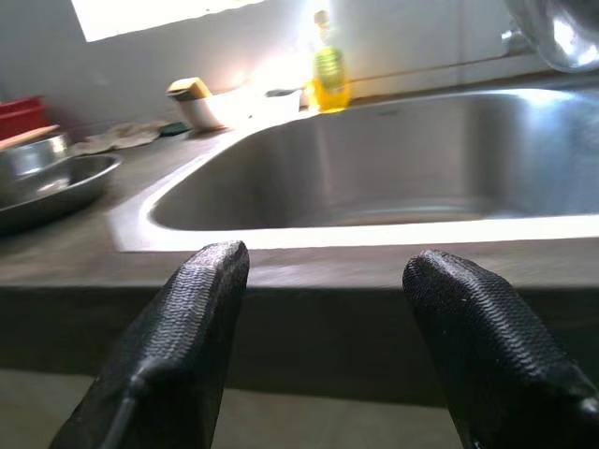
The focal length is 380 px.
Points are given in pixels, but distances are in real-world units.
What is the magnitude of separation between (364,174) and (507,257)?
1.593 ft

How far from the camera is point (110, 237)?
0.897 feet

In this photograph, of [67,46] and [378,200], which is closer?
[378,200]

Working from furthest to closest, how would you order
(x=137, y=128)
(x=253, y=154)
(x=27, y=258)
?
(x=137, y=128), (x=253, y=154), (x=27, y=258)

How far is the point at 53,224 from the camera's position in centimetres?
32.6

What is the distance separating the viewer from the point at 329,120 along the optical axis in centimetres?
61.0

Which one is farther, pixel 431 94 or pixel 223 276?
pixel 431 94

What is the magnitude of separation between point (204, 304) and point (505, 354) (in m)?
0.050

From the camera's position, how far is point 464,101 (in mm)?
551

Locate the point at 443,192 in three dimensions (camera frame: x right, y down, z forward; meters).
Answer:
(0.226, -0.051, 0.611)

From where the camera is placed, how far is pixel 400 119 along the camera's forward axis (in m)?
0.593

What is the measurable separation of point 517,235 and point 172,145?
52.5 centimetres

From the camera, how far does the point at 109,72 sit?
30.70 inches

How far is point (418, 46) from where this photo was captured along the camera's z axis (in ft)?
1.959

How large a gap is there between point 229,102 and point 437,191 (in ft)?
1.196

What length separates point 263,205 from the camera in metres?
0.567

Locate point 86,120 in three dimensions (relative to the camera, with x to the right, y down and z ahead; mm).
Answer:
(-474, -228, 836)

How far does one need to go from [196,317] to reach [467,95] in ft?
1.913

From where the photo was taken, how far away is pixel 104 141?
0.736 metres

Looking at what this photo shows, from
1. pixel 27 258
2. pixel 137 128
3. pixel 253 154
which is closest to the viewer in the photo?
pixel 27 258

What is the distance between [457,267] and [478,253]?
9.7 cm

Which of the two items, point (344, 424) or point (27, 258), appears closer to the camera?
point (344, 424)

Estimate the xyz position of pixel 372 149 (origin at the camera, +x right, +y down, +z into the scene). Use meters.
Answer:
(0.115, -0.121, 0.620)
